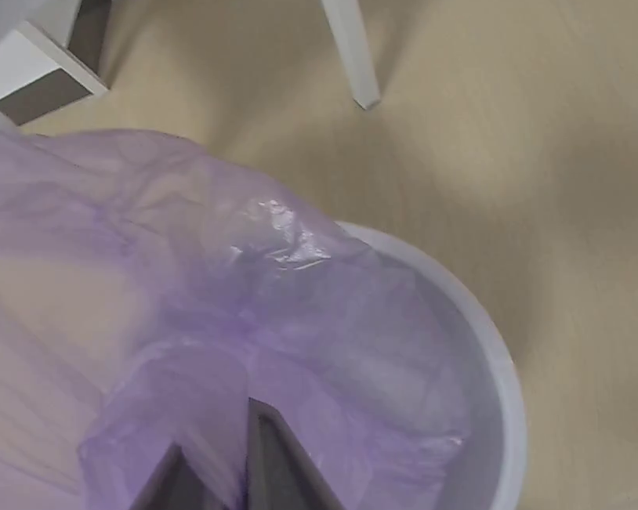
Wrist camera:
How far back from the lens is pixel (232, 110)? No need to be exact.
0.56 metres
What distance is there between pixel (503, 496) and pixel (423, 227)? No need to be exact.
0.31 metres
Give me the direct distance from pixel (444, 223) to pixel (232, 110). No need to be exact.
0.33 metres
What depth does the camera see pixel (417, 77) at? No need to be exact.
0.49 metres
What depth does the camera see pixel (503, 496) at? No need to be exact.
0.17 metres
